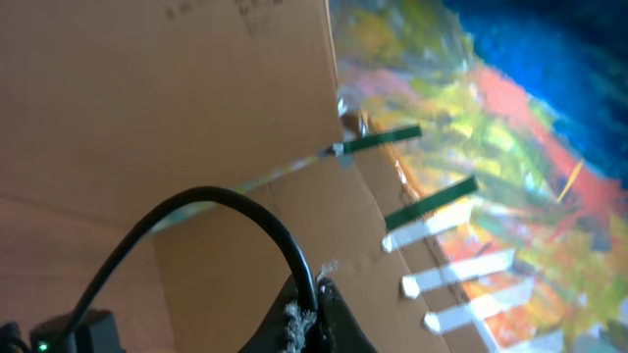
**Determine the additional camera distance of the surface at [348, 162] over the surface at [139, 131].**
Measured from the camera, the surface at [348, 162] sits behind the surface at [139, 131] by 429 millimetres.

**Determine the additional camera distance of the surface at [462, 290] over the surface at [209, 84].**
Measured from the camera, the surface at [462, 290] sits behind the surface at [209, 84] by 301 millimetres.

**Determine the additional camera distance of the surface at [501, 129] over the surface at [233, 145].**
Measured from the camera, the surface at [501, 129] sits behind the surface at [233, 145] by 206 millimetres.

**What's the range from the camera to the surface at [212, 152]?**
Along the camera's viewing axis, the surface at [212, 152] is 823 millimetres out.

**How much is the distance from the surface at [212, 152] to the surface at [462, 290]?**
distance from the surface at [212, 152] to the surface at [462, 290] is roughly 798 millimetres

